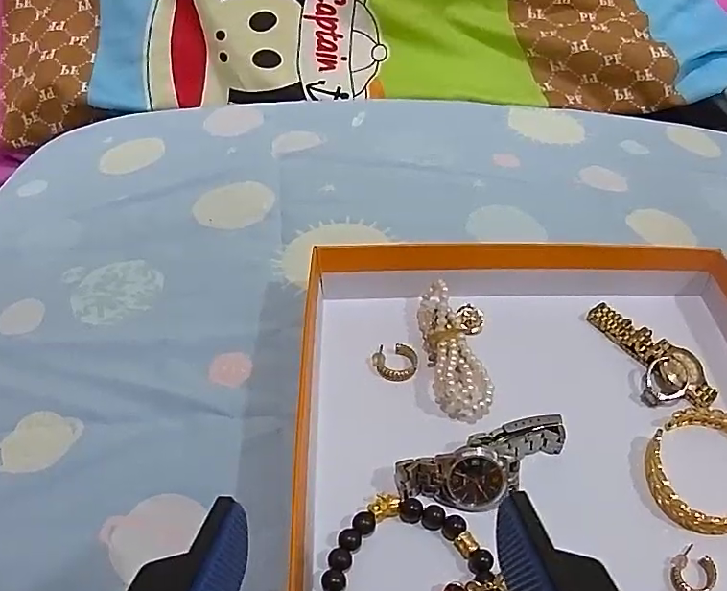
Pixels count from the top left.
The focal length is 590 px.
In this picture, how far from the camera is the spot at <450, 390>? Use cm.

I'd say 22.9 cm.

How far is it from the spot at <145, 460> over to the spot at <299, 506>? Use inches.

My estimate is 2.7 in.

